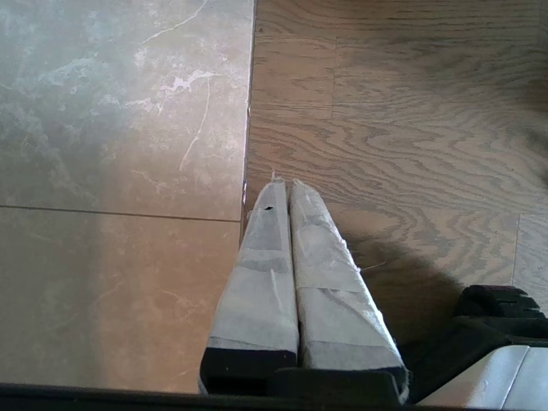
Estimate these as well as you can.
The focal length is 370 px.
1. The surface at column 249, row 147 is how far from the camera? Round it.
approx. 59 cm
2. What's the distance from my viewpoint to the surface at column 54, row 312? Round it.
approx. 58 cm
3. Depth of the surface at column 226, row 194 from the viewer? Round it.
approx. 59 cm
4. For this image, determine the depth of the surface at column 166, row 222. Round it.
approx. 58 cm
5. What is the distance between the camera and the surface at column 282, row 154? Round it.
approx. 59 cm
6. Depth estimate for the surface at column 201, row 33, please. Round it.
approx. 58 cm
7. Roughly how far is the surface at column 249, row 147 from the surface at column 282, row 154 in the actual scene? Round it.
approx. 5 cm
